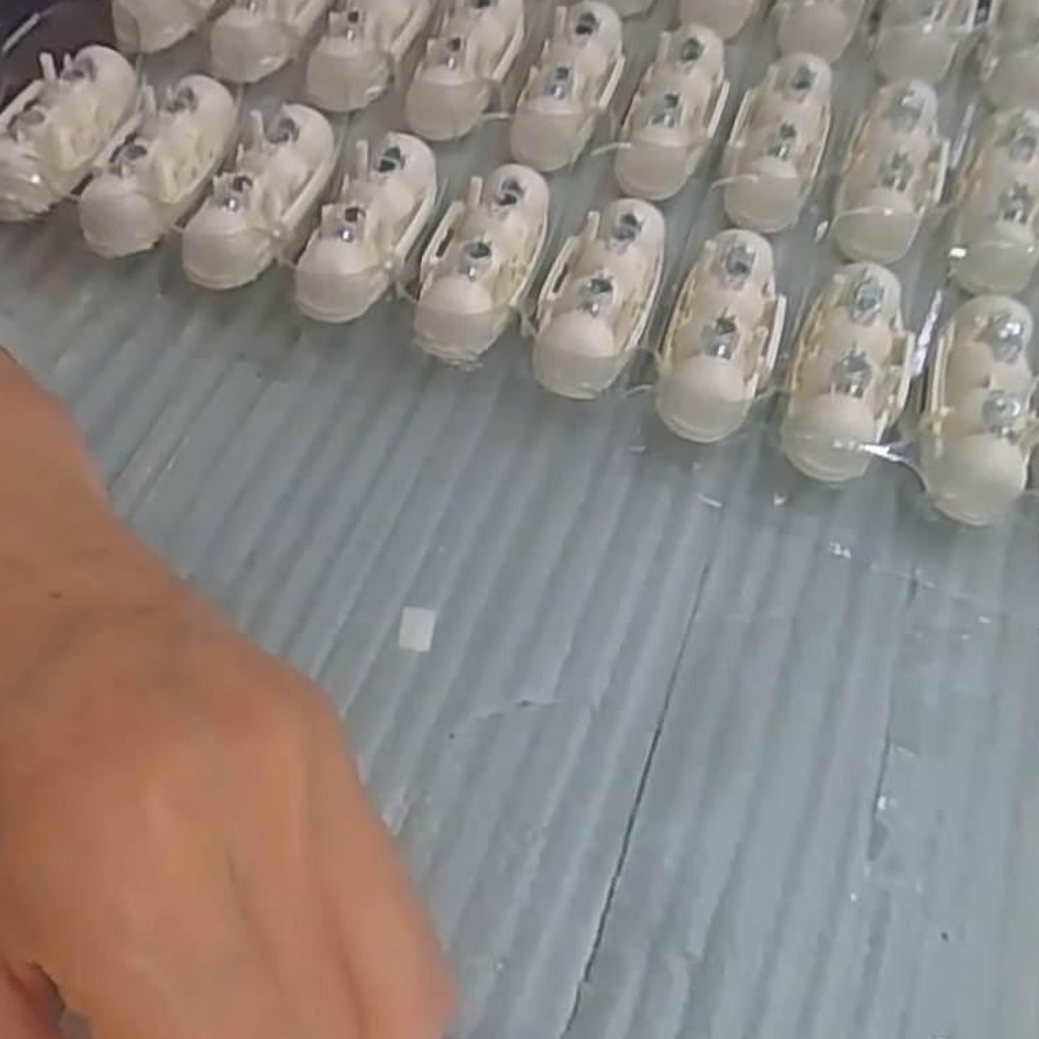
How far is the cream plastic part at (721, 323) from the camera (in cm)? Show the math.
Edge pixels: (758, 234), (688, 441)
Actual span ≈ 5.3 cm
Span in the image = √((758 − 688)² + (441 − 234)²) = 219 px
Focal length ≈ 1020 px
Distance from the camera = focal length × actual span / span in the image = 1020 × 5.3 / 219 = 24.7 cm
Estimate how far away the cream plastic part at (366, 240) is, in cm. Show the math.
Edge pixels: (414, 136), (321, 322)
Actual span ≈ 5.3 cm
Span in the image = √((414 − 321)² + (322 − 136)²) = 208 px
Distance from the camera = focal length × actual span / span in the image = 1020 × 5.3 / 208 = 26.0 cm
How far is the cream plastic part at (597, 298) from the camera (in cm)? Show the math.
Edge pixels: (635, 199), (560, 396)
Actual span ≈ 5.1 cm
Span in the image = √((635 − 560)² + (396 − 199)²) = 211 px
Distance from the camera = focal length × actual span / span in the image = 1020 × 5.1 / 211 = 24.7 cm
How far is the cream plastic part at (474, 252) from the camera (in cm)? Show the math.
Edge pixels: (528, 167), (434, 357)
Actual span ≈ 5.3 cm
Span in the image = √((528 − 434)² + (357 − 167)²) = 212 px
Distance from the camera = focal length × actual span / span in the image = 1020 × 5.3 / 212 = 25.5 cm
